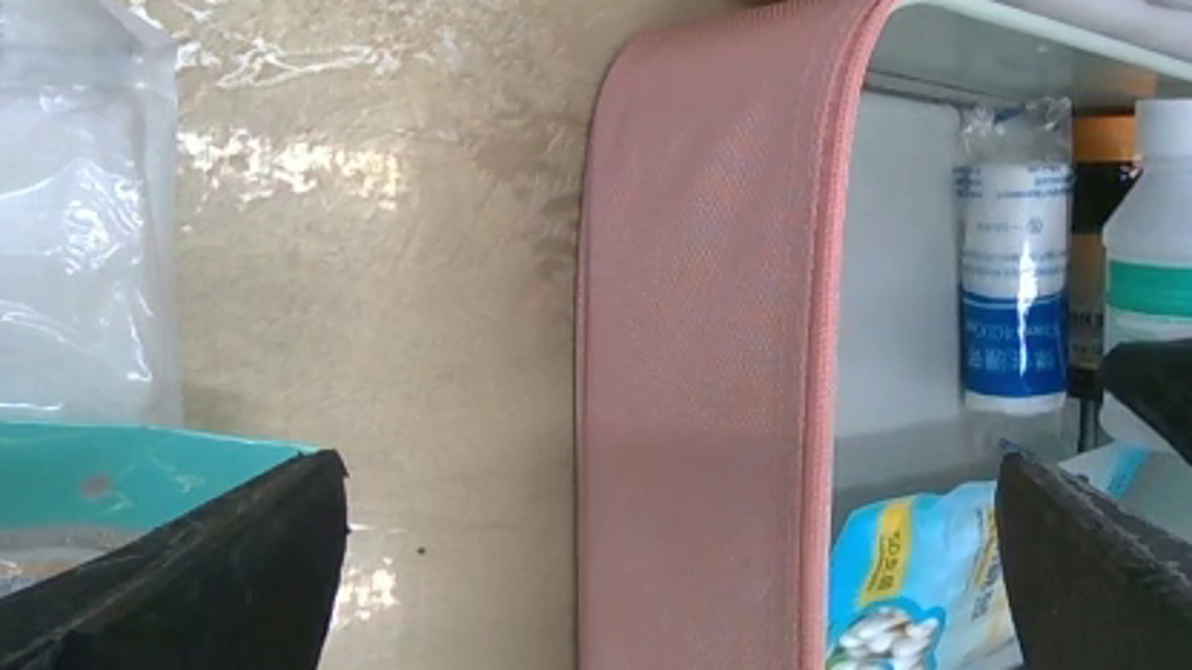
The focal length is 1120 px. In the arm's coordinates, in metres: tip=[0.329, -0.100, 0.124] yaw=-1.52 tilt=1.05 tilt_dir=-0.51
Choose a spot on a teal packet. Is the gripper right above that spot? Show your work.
Teal packet: at (918, 611)
Spot straight below the gripper: (314, 400)
Error right in the picture ≈ 0.175 m
Error up in the picture ≈ -0.073 m
Picture right, in the arm's axes = (cos(yaw), sin(yaw)) = (cos(-1.52), sin(-1.52)) = (0.051, -0.999)
Picture up, in the arm's axes = (-sin(yaw), cos(yaw)) = (0.999, 0.051)
Move = error right · picture right + error up · picture up = 0.175 · (0.051, -0.999) + (-0.073) · (0.999, 0.051) = (-0.064, -0.179) m
Target = tip + move = (0.329, -0.100) + (-0.064, -0.179) = (0.265, -0.279) m
Length of the move = √((-0.064)² + (-0.179)²) = 0.190 m
Lined up (within 0.02 m)? 0.190 ≥ 0.02, so no
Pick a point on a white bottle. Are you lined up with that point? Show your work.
White bottle: at (1190, 239)
Spot straight below the gripper: (314, 400)
Error right in the picture ≈ 0.208 m
Error up in the picture ≈ 0.037 m
Picture right, in the arm's axes = (cos(yaw), sin(yaw)) = (cos(-1.52), sin(-1.52)) = (0.051, -0.999)
Picture up, in the arm's axes = (-sin(yaw), cos(yaw)) = (0.999, 0.051)
Move = error right · picture right + error up · picture up = 0.208 · (0.051, -0.999) + 0.037 · (0.999, 0.051) = (0.048, -0.206) m
Target = tip + move = (0.329, -0.100) + (0.048, -0.206) = (0.377, -0.306) m
Length of the move = √(0.048² + (-0.206)²) = 0.212 m
Lined up (within 0.02 m)? 0.212 ≥ 0.02, so no
